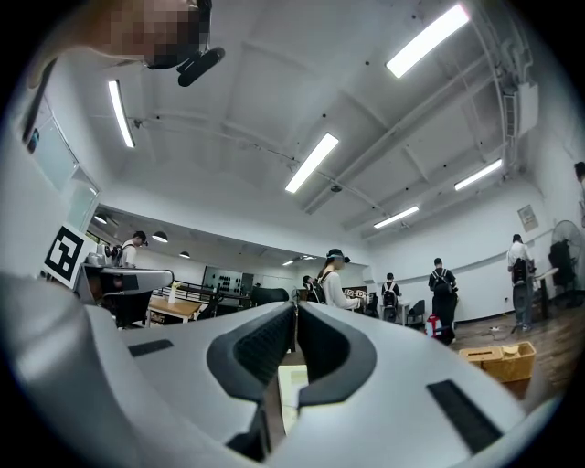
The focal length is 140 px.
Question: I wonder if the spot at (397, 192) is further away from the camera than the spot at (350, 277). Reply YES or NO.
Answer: NO

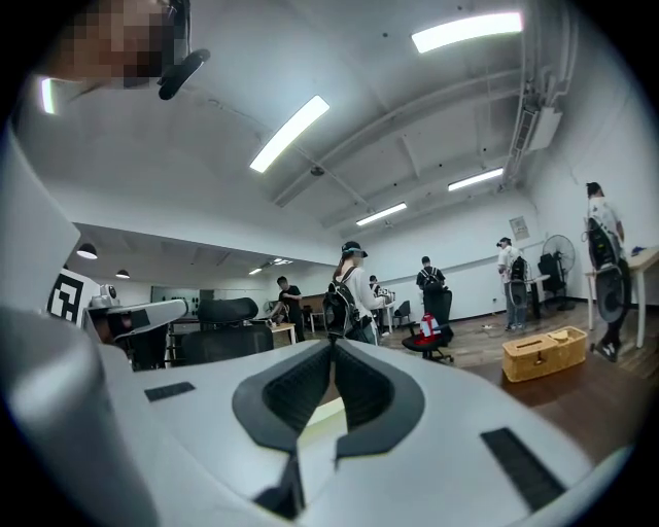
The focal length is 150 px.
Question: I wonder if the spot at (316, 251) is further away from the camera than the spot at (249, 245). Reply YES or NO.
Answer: YES

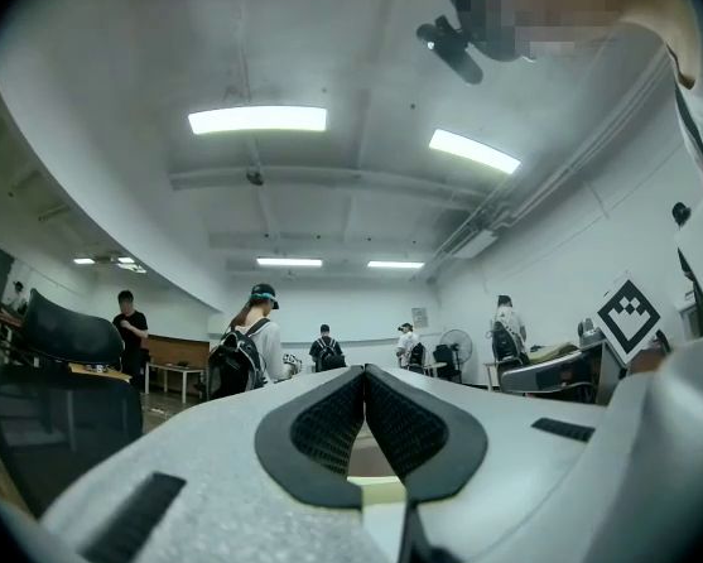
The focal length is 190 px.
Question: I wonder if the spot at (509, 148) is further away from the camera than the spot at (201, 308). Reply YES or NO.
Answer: NO

